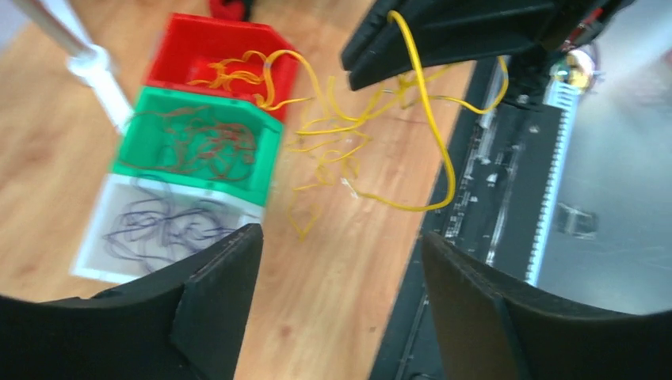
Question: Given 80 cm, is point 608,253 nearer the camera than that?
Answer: yep

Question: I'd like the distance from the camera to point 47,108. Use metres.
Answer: About 0.511 m.

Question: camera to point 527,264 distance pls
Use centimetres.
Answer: It's about 45.6 cm away.

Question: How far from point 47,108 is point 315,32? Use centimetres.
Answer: Straight line: 42.7 cm.

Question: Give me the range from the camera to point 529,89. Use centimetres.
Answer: Roughly 52.7 cm.

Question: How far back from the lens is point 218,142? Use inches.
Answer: It's 19.1 in away.

